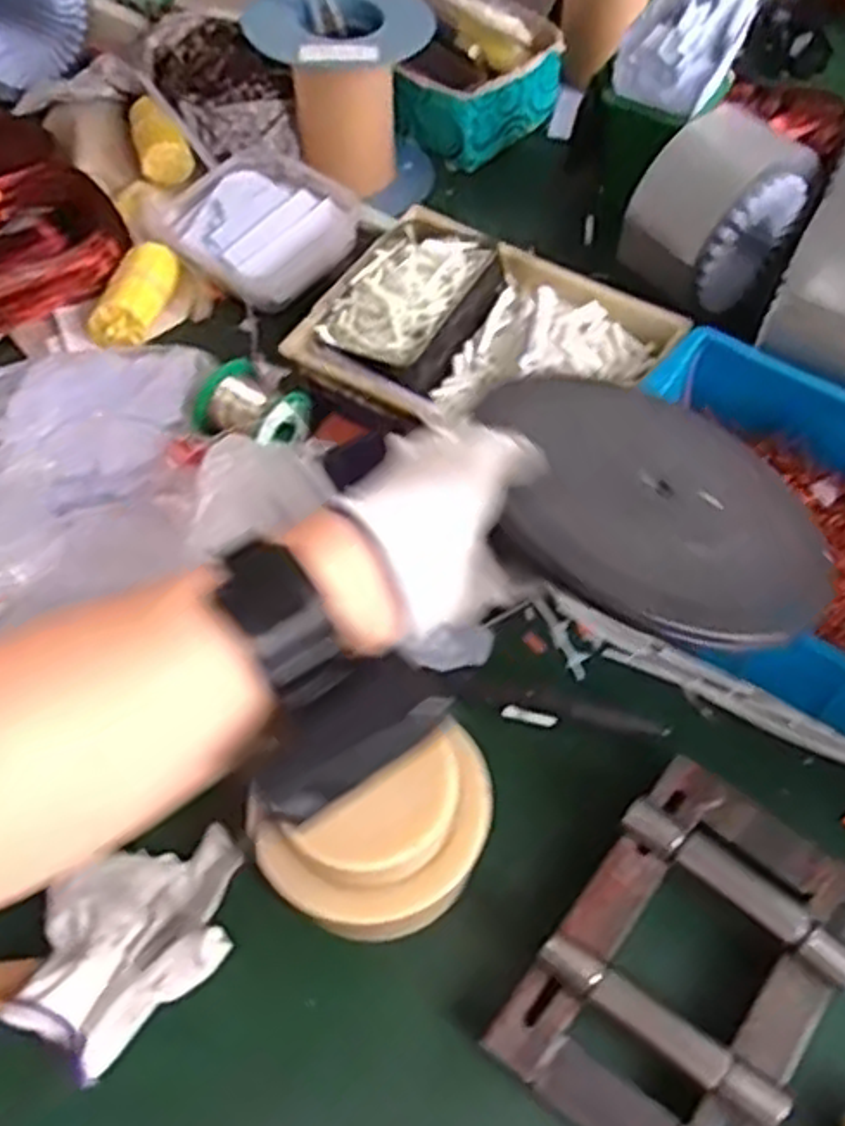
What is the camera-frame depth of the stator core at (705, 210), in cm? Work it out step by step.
Edge pixels: (772, 129), (660, 297)
Actual size parallel to the image plane ≈ 15.8 cm
Size in the image = √((772 - 660)² + (297 - 129)²) = 202 px
Focal length ≈ 970 px
Depth = focal length · actual size / size in the image = 970 · 15.8 / 202 = 75.9 cm
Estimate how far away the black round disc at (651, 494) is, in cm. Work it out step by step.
Edge pixels: (470, 418), (832, 592)
Actual size parallel to the image plane ≈ 19.9 cm
Size in the image = √((832 - 470)² + (592 - 418)²) = 402 px
Depth = focal length · actual size / size in the image = 970 · 19.9 / 402 = 48.0 cm
